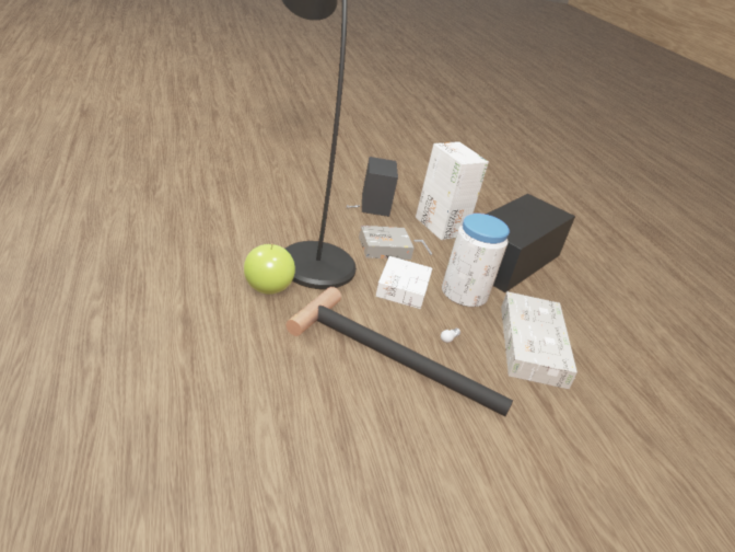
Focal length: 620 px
depth reading for the point at <372, 317> (m): 0.968
depth difference (the point at <509, 242> farther than the hammer at <394, 351>) (m): 0.180
measured depth of the jar at <475, 260> (m): 0.983
farther one between the point at <296, 260> and the point at <696, 530>: point at <296, 260>
